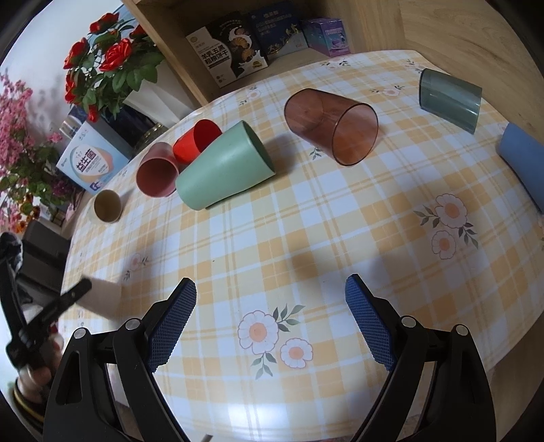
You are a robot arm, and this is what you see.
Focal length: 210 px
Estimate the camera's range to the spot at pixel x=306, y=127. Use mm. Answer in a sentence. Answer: The range from the camera to the spot at pixel x=306, y=127 is 202 millimeters.
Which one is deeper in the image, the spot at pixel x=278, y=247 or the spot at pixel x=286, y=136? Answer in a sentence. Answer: Between the spot at pixel x=286, y=136 and the spot at pixel x=278, y=247, the more distant from the lens is the spot at pixel x=286, y=136.
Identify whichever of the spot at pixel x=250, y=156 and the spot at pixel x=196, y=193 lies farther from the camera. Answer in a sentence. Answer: Depth comparison of the spot at pixel x=250, y=156 and the spot at pixel x=196, y=193: the farther is the spot at pixel x=196, y=193.
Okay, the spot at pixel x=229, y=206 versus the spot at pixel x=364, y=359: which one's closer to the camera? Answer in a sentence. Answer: Comparing the spot at pixel x=229, y=206 and the spot at pixel x=364, y=359, the smaller distance from the camera belongs to the spot at pixel x=364, y=359.
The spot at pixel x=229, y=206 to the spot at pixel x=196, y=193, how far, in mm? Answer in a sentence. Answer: The spot at pixel x=229, y=206 and the spot at pixel x=196, y=193 are 43 millimeters apart.
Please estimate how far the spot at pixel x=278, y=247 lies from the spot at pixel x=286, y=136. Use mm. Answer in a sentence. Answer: From the spot at pixel x=278, y=247 to the spot at pixel x=286, y=136 it is 161 millimeters.
